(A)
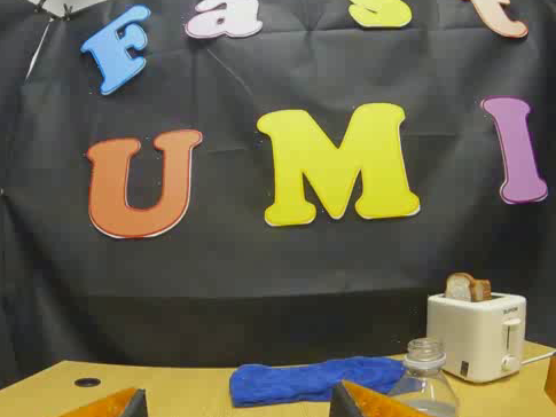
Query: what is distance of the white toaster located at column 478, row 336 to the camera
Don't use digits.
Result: twenty inches
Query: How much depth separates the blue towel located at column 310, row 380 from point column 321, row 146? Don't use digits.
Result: eleven inches
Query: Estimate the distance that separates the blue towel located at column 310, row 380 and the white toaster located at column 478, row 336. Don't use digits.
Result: twelve inches
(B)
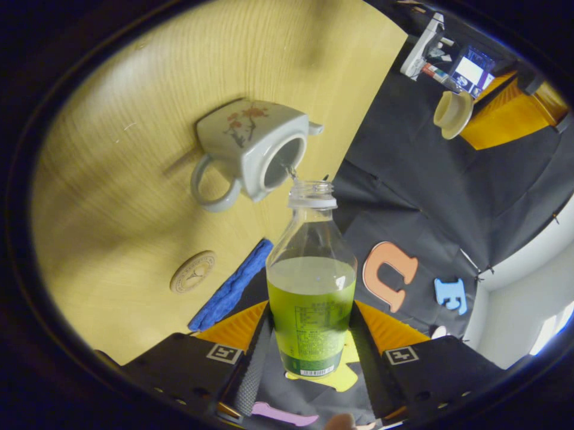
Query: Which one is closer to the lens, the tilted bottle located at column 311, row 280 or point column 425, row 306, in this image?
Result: the tilted bottle located at column 311, row 280
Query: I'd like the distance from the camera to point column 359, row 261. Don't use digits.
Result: thirty inches
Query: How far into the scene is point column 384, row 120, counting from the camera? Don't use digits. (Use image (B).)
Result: thirty-two inches
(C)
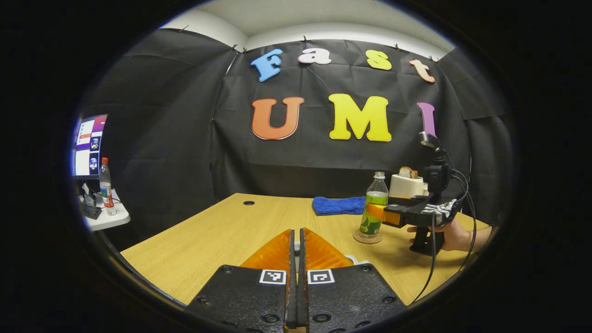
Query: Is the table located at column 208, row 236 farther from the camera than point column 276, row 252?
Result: yep
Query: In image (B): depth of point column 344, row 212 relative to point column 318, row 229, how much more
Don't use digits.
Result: thirty-one inches
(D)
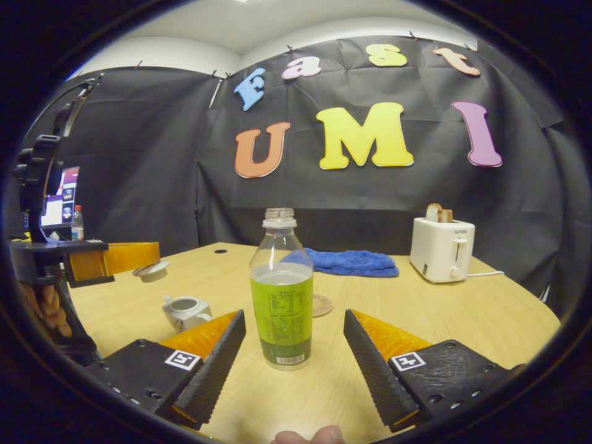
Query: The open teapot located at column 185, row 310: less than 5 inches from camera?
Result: nope
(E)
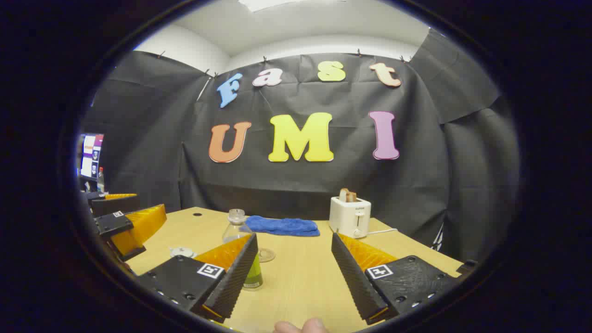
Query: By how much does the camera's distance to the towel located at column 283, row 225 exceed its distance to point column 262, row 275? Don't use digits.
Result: fourteen inches
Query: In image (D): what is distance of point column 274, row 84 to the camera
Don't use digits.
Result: thirty-seven inches
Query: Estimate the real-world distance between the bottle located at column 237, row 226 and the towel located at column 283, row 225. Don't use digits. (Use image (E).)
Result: eighteen inches
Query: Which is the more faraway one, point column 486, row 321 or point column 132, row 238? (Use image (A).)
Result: point column 132, row 238
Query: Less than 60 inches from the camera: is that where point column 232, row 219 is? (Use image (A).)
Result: yep
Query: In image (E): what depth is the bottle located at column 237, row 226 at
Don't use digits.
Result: nine inches
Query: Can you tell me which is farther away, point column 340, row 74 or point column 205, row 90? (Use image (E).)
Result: point column 205, row 90
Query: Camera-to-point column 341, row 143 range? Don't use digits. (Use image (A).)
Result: thirty-three inches
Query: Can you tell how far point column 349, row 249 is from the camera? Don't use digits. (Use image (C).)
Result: twelve inches
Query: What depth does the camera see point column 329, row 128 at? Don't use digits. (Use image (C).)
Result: thirty inches
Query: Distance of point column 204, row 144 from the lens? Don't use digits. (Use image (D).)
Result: forty-six inches
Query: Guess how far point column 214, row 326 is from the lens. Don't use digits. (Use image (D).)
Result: four inches
